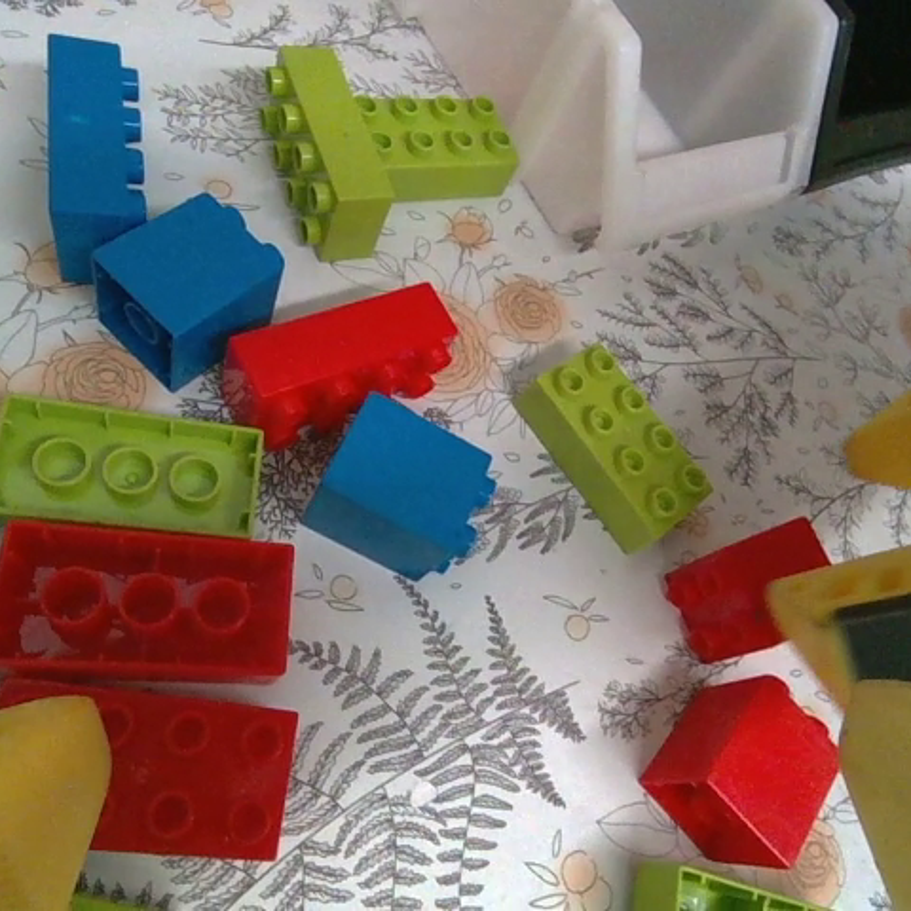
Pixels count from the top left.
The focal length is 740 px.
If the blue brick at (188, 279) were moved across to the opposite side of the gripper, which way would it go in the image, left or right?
Right.
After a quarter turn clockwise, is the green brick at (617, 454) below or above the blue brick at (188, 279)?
Below.
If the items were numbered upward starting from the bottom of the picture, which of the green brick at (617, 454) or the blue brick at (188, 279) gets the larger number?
The blue brick.
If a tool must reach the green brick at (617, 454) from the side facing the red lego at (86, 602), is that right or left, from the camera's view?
Left.
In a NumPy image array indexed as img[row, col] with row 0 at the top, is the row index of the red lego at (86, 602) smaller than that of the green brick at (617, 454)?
No.
